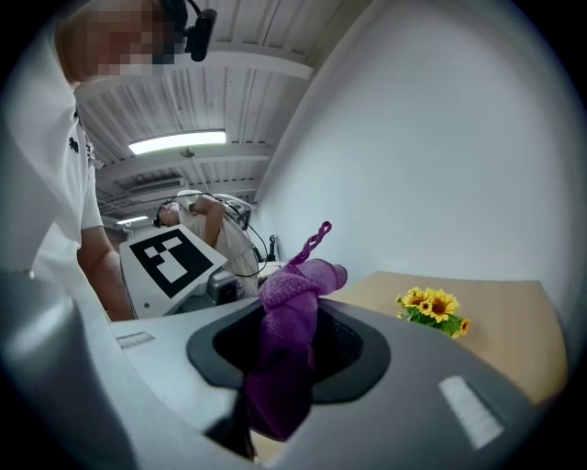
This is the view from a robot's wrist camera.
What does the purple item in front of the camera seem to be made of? It seems to be made of soft fabric.
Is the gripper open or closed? Closed on the purple item
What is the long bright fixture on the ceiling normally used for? It is normally used to light up the room.
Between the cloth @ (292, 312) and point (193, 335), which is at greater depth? The cloth @ (292, 312) is the more distant one.
